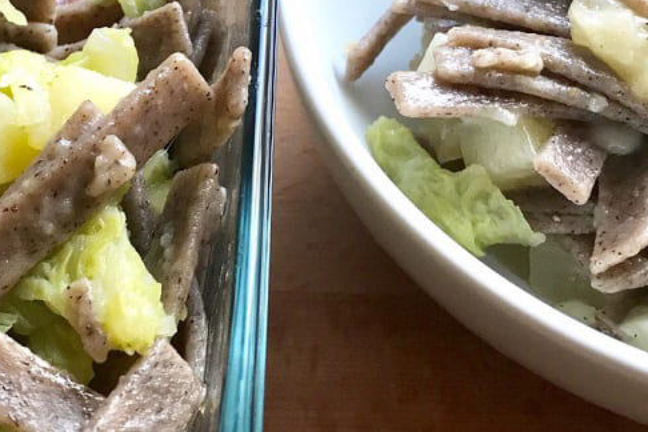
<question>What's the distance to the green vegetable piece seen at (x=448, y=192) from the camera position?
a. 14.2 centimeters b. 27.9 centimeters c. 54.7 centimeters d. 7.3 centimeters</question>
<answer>b</answer>
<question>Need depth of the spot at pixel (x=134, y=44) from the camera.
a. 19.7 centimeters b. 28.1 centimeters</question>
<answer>b</answer>
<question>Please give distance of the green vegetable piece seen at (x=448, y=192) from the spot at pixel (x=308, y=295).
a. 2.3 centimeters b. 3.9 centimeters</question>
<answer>b</answer>
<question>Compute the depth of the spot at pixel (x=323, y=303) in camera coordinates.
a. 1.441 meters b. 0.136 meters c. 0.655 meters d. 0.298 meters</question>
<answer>d</answer>
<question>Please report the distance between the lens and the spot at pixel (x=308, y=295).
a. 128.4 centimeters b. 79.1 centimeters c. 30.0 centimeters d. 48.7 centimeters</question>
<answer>c</answer>
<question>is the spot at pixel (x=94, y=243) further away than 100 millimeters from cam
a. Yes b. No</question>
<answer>a</answer>
